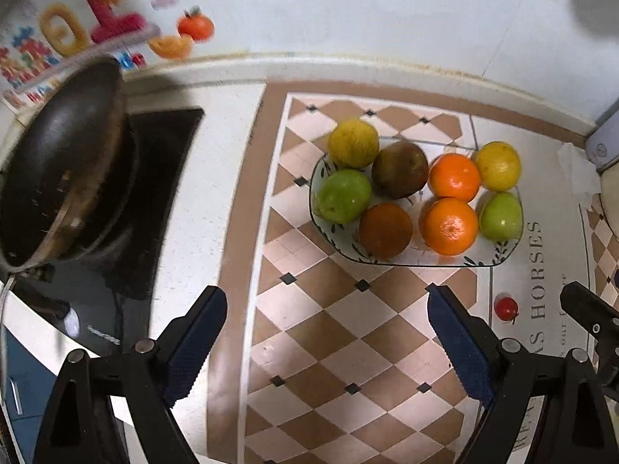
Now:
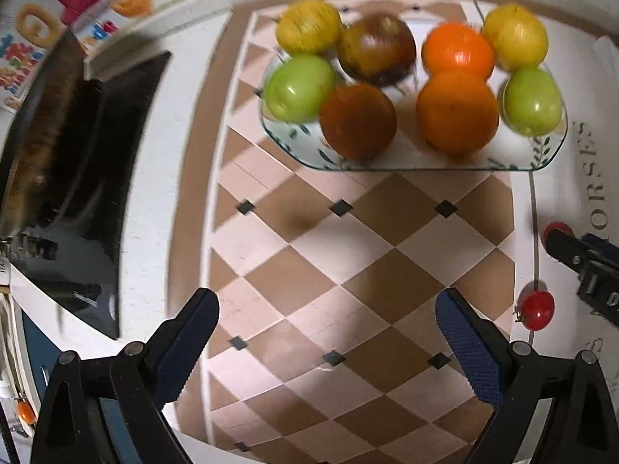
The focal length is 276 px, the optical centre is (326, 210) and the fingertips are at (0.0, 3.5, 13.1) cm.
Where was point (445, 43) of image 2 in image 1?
[449, 173]
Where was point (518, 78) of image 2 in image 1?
[494, 203]
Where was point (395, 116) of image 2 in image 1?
[412, 230]
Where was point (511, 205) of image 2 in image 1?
[475, 287]
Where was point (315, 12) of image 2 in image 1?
[366, 137]
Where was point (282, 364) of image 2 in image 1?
[312, 395]
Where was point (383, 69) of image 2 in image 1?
[406, 191]
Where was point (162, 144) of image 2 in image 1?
[200, 206]
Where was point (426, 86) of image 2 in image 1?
[431, 205]
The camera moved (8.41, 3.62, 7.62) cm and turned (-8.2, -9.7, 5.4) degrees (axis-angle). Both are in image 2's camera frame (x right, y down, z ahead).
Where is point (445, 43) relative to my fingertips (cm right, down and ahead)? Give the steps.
In image 1: (449, 173)
Lens distortion: too large to triangulate
Estimated depth ≈ 17.0 cm
Right of the camera ≈ 9.2 cm
Down from the camera ≈ -12.9 cm
Offset = (right, down, depth) - fingertips = (9.2, -12.9, 17.0) - (0.0, 3.5, 13.1) = (9.2, -16.4, 3.9) cm
If I closed now, would that point be between the fingertips? no
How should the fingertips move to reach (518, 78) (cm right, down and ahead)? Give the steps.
In image 1: (494, 203)
Lens distortion: too large to triangulate
Estimated depth ≈ 15.7 cm
Right of the camera ≈ 14.9 cm
Down from the camera ≈ -10.2 cm
Offset = (right, down, depth) - fingertips = (14.9, -10.2, 15.7) - (0.0, 3.5, 13.1) = (14.9, -13.7, 2.6) cm
If I closed now, would that point be between the fingertips? no
